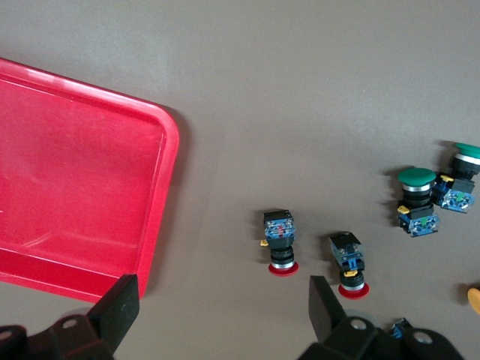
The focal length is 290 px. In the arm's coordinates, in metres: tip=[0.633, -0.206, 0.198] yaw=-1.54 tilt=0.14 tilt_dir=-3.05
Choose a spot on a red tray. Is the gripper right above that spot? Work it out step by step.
Red tray: at (88, 151)
Spot straight below the gripper: (232, 196)
Gap right in the image ≈ -0.170 m
Gap up in the image ≈ 0.060 m
Image right, in the arm's axes = (cos(yaw), sin(yaw)) = (cos(-1.54), sin(-1.54)) = (0.031, -1.000)
Image up, in the arm's axes = (-sin(yaw), cos(yaw)) = (1.000, 0.031)
Move = gap right · image right + gap up · image up = -0.170 · (0.031, -1.000) + 0.060 · (1.000, 0.031) = (0.055, 0.172) m
New position = tip + move = (0.633, -0.206) + (0.055, 0.172) = (0.688, -0.034) m
Distance to move = √(0.055² + 0.172²) = 0.181 m
Lined up (within 0.02 m)? 0.181 ≥ 0.02, so no
